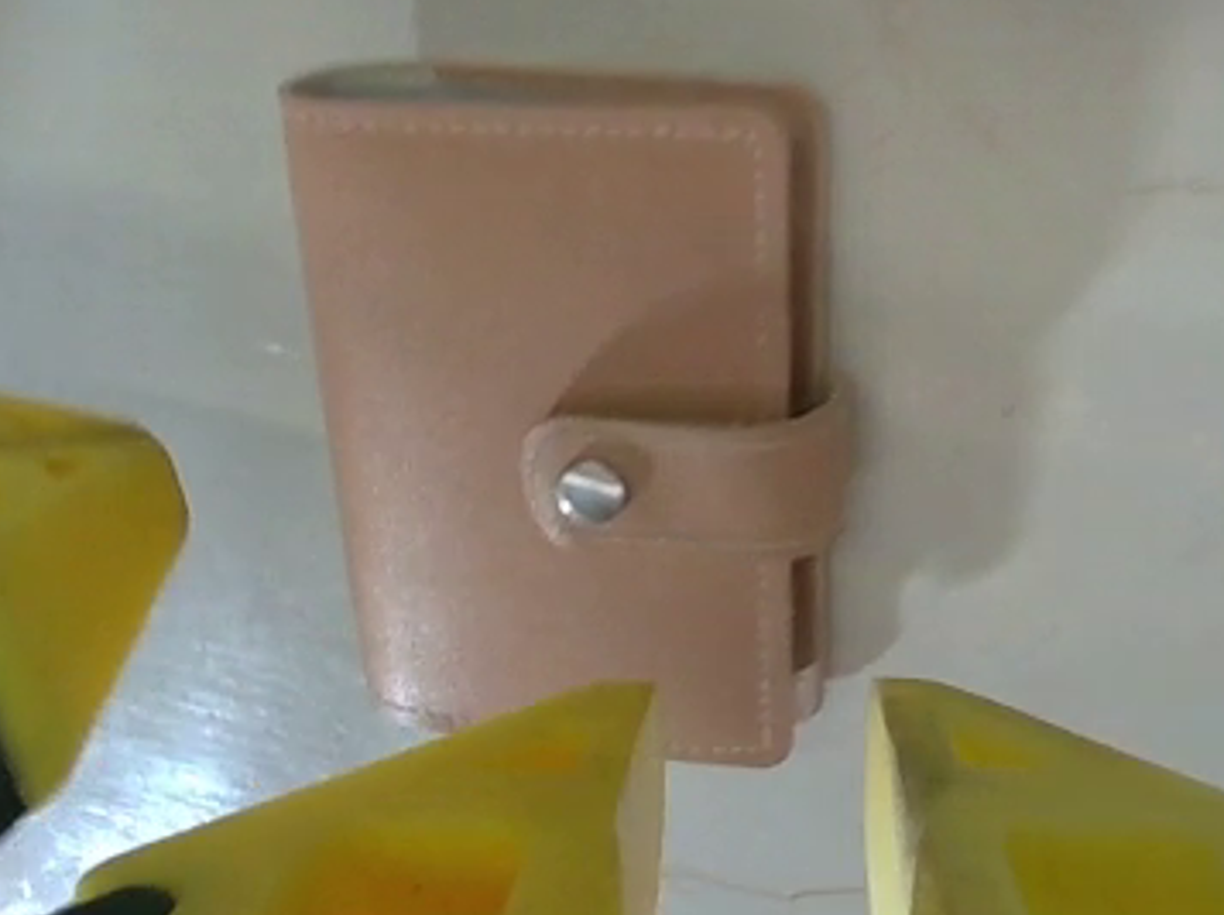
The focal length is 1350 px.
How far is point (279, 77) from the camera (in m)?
0.207
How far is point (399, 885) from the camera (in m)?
0.072
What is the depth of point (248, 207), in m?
0.217
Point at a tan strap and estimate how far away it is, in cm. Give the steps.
Location: (759, 488)
Edge pixels: (529, 504), (853, 466)
Size in the image = √((853 − 529)² + (504 − 466)²) = 326 px
Physical size ≈ 4.6 cm
Distance = focal length × physical size ÷ size in the image = 1350 × 4.6 ÷ 326 = 19.0 cm
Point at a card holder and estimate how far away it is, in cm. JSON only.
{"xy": [591, 423], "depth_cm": 18.3}
